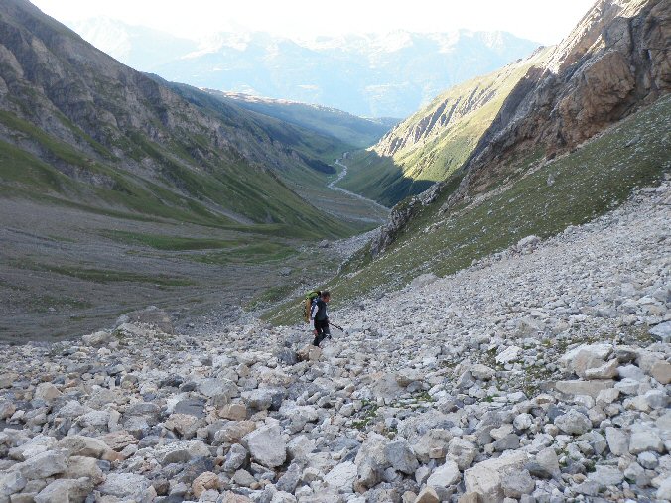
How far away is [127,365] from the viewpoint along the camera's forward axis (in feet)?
75.8

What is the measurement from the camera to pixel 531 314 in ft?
54.0

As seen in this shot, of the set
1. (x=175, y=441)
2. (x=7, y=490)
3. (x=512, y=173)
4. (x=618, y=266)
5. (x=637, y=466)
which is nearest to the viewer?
(x=637, y=466)

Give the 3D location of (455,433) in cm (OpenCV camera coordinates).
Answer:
(216, 329, 928)

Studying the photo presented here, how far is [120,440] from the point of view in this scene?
1225 cm

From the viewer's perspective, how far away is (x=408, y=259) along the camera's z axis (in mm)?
46000

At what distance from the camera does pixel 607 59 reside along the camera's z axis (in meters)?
54.7

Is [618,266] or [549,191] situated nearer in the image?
[618,266]

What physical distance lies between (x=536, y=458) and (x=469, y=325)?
434 inches

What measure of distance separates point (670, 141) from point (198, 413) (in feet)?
125

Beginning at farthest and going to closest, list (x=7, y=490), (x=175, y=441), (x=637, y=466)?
1. (x=175, y=441)
2. (x=7, y=490)
3. (x=637, y=466)

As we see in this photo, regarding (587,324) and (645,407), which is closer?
(645,407)

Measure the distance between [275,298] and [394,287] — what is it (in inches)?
1586

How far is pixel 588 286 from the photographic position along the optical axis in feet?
59.1

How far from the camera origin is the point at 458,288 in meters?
30.6

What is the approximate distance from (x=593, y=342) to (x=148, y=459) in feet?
34.1

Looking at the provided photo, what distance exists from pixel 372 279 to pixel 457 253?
807 cm

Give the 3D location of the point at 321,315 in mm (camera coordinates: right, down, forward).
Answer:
(-611, 2740, 21797)

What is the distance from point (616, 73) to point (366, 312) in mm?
40524

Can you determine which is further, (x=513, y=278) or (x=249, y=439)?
(x=513, y=278)

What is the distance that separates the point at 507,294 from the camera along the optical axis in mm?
22797

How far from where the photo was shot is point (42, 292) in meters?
73.8

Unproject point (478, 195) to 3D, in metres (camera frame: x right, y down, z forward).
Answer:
(16.46, -6.38, 58.91)
